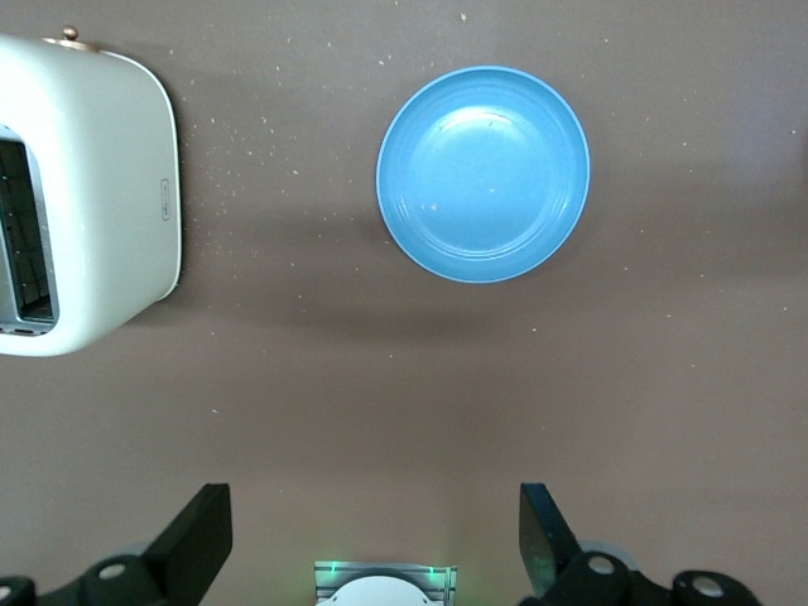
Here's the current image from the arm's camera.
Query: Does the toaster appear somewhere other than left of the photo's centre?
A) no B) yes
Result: A) no
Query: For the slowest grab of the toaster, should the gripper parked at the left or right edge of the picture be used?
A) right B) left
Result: A) right
